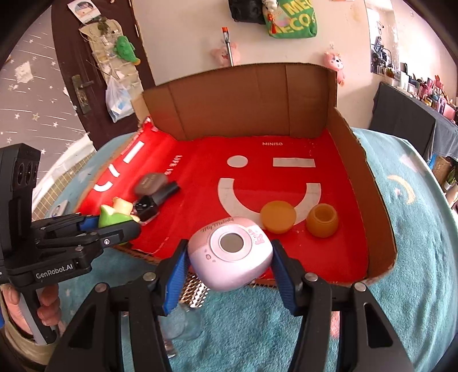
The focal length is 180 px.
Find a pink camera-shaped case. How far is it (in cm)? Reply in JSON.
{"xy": [229, 252], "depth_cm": 9.3}
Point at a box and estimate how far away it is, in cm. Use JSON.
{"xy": [291, 100], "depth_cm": 23.9}
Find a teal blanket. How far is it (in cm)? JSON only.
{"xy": [248, 332], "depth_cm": 11.8}
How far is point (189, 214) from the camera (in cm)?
21.4
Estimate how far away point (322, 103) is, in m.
0.225
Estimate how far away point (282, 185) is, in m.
0.222
